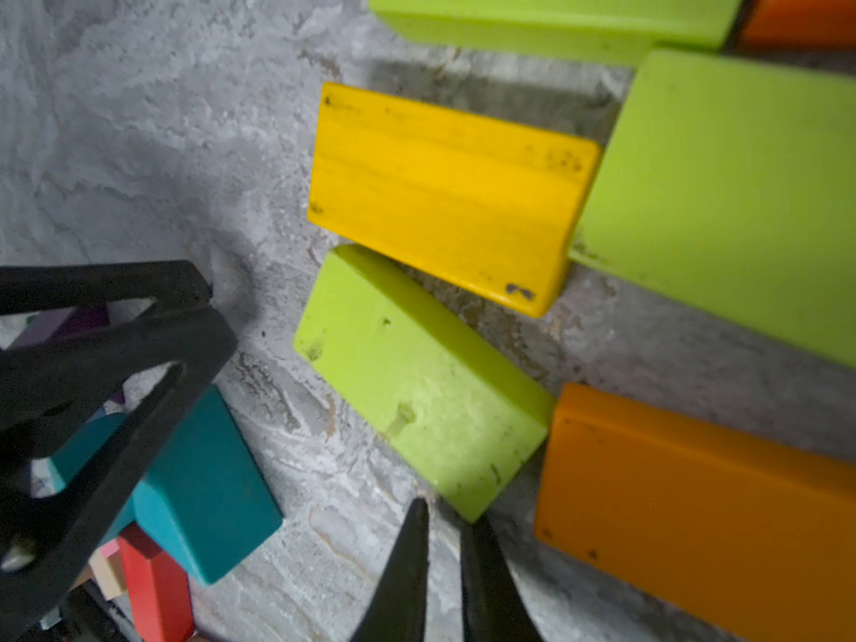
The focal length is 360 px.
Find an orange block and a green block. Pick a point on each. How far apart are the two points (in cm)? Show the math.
Orange block: pixel (791, 544), depth ~ 5.7 cm
Green block: pixel (459, 411), depth ~ 7.6 cm
Difference in the image plane ~ 5.5 cm
Depth difference = 7.6 - 5.7 = 1.9 cm
Total distance = sqrt(difference in the image plane**2 + depth difference**2) = sqrt(5.5**2 + 1.9**2) = 5.8 cm
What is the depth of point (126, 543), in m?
0.172
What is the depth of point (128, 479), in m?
0.099
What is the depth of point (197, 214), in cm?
12.5
